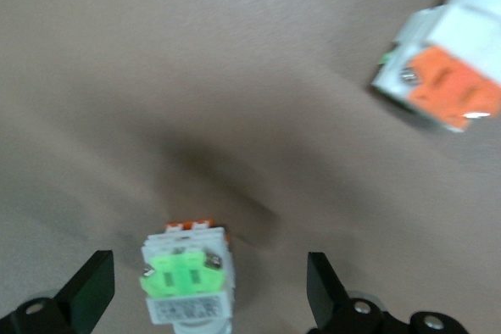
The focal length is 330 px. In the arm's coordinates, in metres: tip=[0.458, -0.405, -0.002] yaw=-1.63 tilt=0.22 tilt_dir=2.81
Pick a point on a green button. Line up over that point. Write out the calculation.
Green button: pixel (186, 285)
Spot straight below the gripper: (211, 259)
Gap right in the image ≈ -0.008 m
Gap up in the image ≈ 0.003 m
Image right, in the arm's axes = (cos(yaw), sin(yaw)) = (cos(-1.63), sin(-1.63)) = (-0.059, -0.998)
Image up, in the arm's axes = (-sin(yaw), cos(yaw)) = (0.998, -0.059)
Move = gap right × image right + gap up × image up = -0.008 × (-0.059, -0.998) + 0.003 × (0.998, -0.059) = (0.003, 0.008) m
Target = tip + move = (0.458, -0.405) + (0.003, 0.008) = (0.461, -0.397) m
Distance to move = √(0.003² + 0.008²) = 0.009 m
Lined up to begin with (within 0.02 m)? 0.009 < 0.02, so yes
